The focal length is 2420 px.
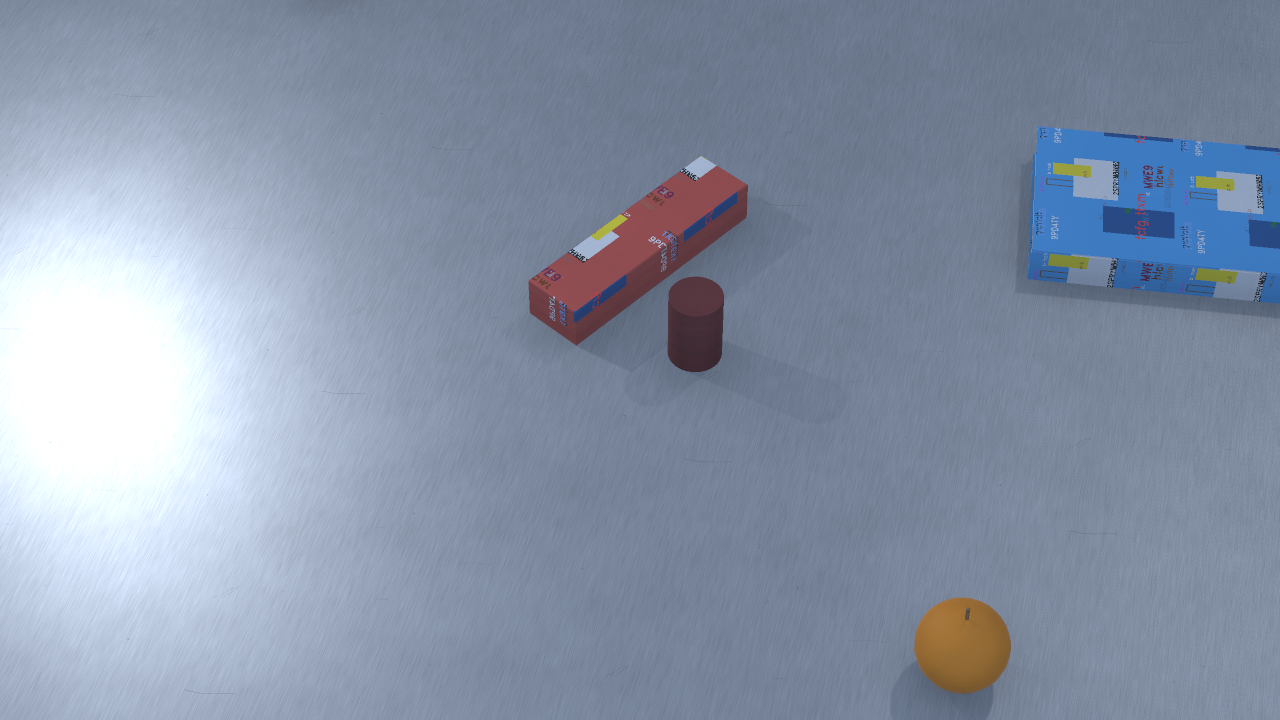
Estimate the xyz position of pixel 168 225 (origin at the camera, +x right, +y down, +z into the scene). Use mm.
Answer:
(-357, -102, 1833)

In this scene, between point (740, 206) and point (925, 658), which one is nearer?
point (925, 658)

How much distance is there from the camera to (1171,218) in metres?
1.796

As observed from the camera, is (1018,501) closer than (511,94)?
Yes

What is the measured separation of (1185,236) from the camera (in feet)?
5.849

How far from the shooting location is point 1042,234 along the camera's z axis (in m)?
1.784

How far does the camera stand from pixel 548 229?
6.003 ft

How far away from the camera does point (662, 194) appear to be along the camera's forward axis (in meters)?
1.805

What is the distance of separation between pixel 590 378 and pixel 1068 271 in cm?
36.4

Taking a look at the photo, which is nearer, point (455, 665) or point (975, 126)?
point (455, 665)

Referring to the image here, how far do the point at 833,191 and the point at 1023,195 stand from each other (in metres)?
0.145

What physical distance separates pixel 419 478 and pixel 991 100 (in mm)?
585

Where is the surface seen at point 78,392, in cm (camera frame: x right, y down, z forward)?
(-39.8, 2.3, 171.6)

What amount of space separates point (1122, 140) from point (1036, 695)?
50.9 centimetres

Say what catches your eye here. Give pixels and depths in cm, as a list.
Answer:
- box (637, 250): 176.4 cm

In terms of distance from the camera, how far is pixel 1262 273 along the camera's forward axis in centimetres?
175.8

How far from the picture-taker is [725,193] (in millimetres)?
1806

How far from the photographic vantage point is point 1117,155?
72.56 inches
